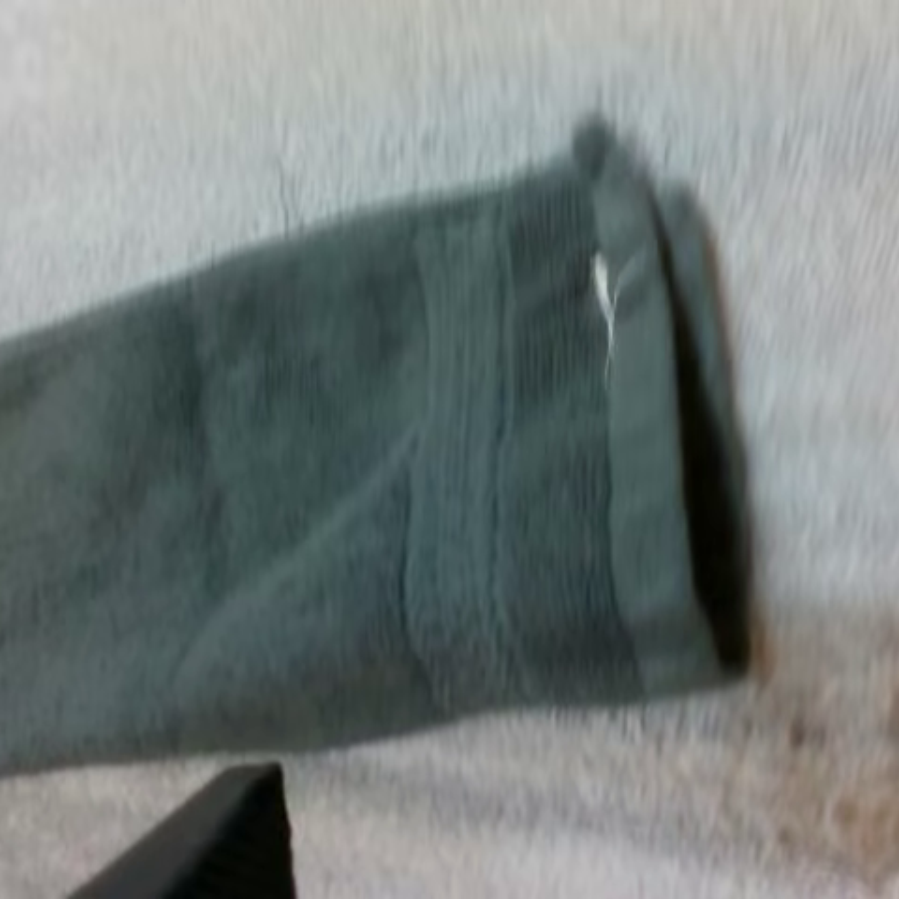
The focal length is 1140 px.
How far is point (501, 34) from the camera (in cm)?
30.8
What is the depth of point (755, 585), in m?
0.261
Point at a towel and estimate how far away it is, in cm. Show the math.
Pixel: (388, 472)
Opposite edges: (285, 239), (362, 739)
Size in the image = sqrt((362 - 285)**2 + (739 - 239)**2) = 506 px
Physical size ~ 14.0 cm
Depth = focal length * physical size / size in the image = 1140 * 14.0 / 506 = 31.5 cm
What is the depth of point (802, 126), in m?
0.268
